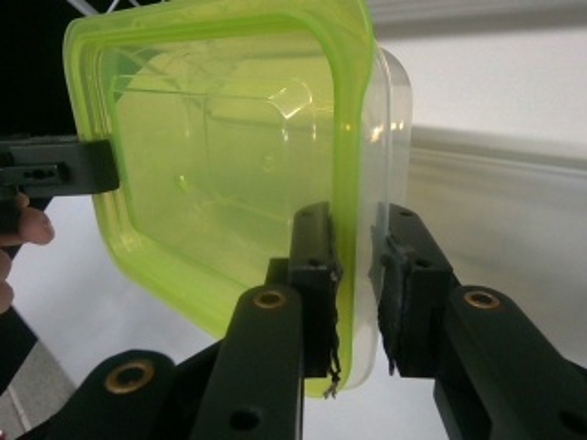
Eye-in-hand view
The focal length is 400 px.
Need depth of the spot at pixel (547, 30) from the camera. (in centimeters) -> about 21.0 cm
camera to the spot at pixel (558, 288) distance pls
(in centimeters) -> about 17.1 cm
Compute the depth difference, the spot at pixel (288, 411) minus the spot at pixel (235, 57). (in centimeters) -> about -10.0 cm
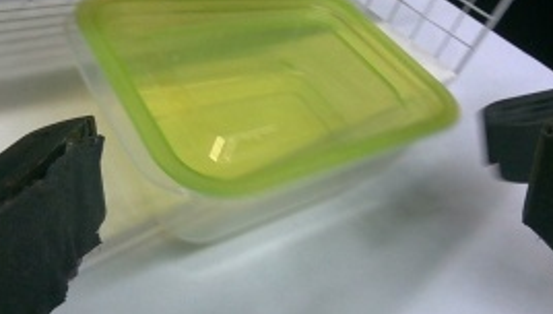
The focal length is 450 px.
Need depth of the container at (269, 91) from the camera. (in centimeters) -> about 24.5 cm
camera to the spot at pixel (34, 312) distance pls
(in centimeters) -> about 6.5 cm
